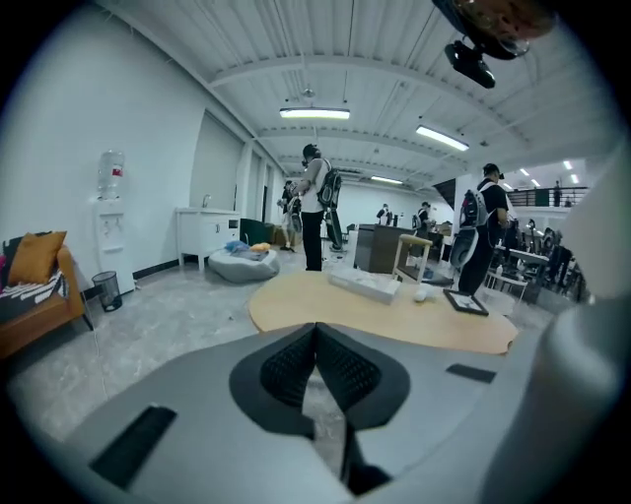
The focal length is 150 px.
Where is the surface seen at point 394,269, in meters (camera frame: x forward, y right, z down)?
(1.193, 0.693, 0.159)

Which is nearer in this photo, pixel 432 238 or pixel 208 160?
pixel 208 160

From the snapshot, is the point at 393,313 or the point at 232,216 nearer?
the point at 393,313

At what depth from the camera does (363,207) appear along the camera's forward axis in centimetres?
515.5

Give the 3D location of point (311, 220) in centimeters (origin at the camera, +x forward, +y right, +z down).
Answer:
(159.1, -3.9, -33.6)

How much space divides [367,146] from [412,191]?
2733mm

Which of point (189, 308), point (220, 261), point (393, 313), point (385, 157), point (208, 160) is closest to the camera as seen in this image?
point (393, 313)

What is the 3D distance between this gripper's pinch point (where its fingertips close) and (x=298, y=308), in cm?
33.7

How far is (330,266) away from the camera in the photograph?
8.332 ft

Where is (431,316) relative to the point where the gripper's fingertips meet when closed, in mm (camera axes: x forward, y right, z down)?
(285, 377, 164)

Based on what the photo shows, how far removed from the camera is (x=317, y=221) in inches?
63.53

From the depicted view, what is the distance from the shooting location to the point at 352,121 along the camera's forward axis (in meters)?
2.479

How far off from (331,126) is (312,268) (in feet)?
10.501

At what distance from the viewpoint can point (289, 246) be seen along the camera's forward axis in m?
3.731

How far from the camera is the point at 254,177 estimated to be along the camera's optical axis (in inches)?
158.79

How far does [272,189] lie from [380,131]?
12.117 ft

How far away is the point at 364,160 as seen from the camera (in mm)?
4395

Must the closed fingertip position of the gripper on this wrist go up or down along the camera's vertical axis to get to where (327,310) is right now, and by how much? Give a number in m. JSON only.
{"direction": "down", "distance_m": 0.125}

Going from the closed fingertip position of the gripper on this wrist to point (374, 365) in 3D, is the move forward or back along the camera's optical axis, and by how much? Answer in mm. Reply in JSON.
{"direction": "back", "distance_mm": 47}

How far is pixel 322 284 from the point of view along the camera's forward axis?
2.002ft

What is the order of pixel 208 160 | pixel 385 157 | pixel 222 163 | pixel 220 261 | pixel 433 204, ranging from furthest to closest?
pixel 433 204
pixel 385 157
pixel 222 163
pixel 208 160
pixel 220 261

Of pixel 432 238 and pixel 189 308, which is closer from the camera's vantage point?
pixel 189 308

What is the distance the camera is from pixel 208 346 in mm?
654

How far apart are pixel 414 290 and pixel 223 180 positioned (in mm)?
3602

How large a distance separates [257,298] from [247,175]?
380.7 cm

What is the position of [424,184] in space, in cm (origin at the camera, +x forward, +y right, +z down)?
(466.3, 419.1, -254.5)

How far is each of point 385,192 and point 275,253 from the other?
4.837 meters
